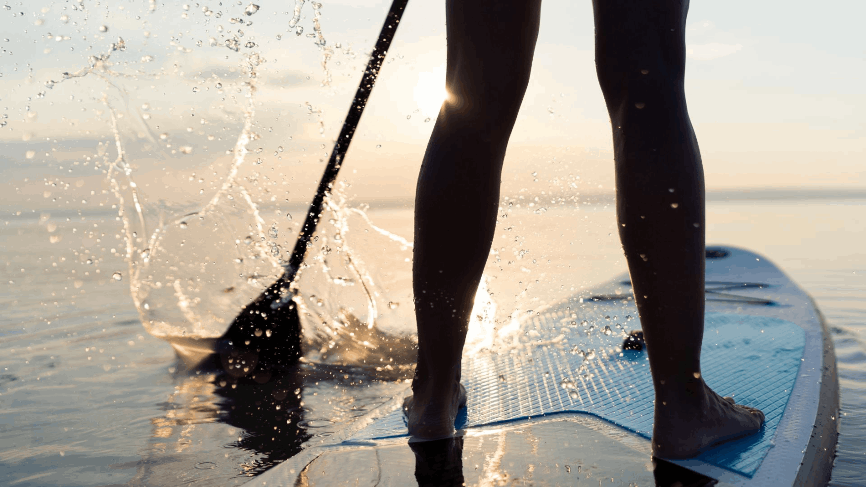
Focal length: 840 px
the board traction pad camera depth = 104.7 centimetres.
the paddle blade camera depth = 145.9 centimetres.
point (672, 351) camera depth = 77.1 centimetres.
